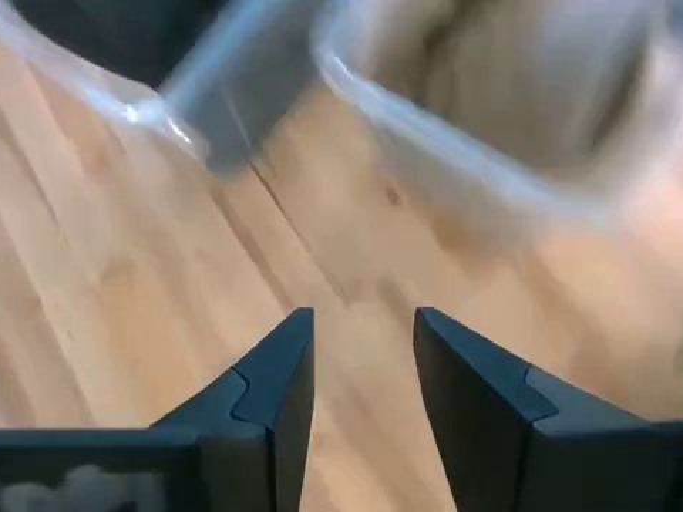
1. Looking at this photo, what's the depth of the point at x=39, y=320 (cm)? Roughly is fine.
Depth: 39 cm.
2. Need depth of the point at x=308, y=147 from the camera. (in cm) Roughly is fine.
It's 41 cm away.
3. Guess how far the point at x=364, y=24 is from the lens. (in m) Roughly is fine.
That's 0.26 m.
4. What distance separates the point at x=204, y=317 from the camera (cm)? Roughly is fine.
Depth: 38 cm.
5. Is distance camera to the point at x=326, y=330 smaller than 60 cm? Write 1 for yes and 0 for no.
1
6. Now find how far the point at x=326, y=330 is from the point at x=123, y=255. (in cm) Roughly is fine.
Estimated: 19 cm.
